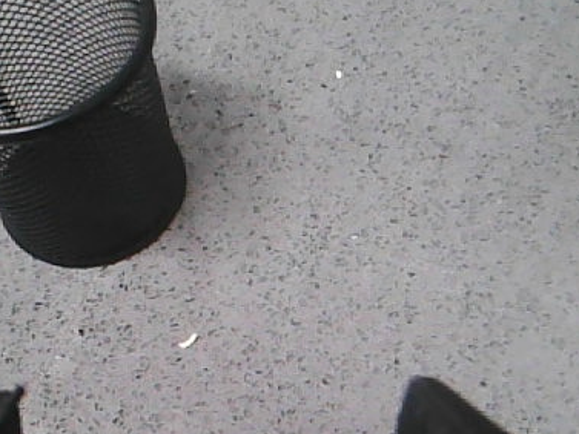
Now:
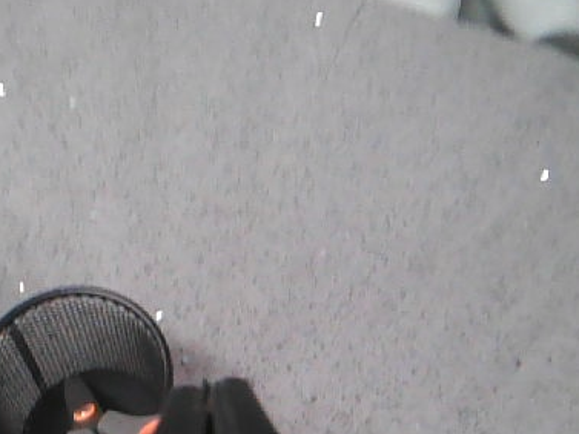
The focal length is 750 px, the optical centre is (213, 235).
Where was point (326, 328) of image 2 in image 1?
[367, 39]
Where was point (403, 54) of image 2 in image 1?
out of view
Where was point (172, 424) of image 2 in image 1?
on the gripper
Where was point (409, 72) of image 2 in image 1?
out of view
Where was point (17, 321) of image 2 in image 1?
out of view
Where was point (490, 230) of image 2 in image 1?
out of view
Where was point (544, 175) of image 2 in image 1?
out of view
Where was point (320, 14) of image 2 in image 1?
out of view
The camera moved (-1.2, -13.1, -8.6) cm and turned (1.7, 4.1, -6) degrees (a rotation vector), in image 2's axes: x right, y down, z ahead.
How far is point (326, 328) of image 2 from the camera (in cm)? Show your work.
Same point in image 1: (367, 39)
Lens distortion: small
Without the rotation = (367, 39) rotated by (-1.7, -4.1, 6) degrees = (329, 79)
Shift in y = 79 − 328 = -249 px
Pixels from centre = 79 − 235 = -156 px
Depth = (focal length × move down − pixels from centre × move ahead) ÷ shift = (750 × (-13.1) − (-156) × (-8.6)) ÷ (-249) = (-9825 − 1341.6) ÷ (-249) = -11166.6 ÷ (-249) = 44.8 cm
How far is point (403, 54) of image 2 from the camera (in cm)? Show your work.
Same point in image 1: out of view, so can't triangulate
Depth by eye ≈ 56.0 cm
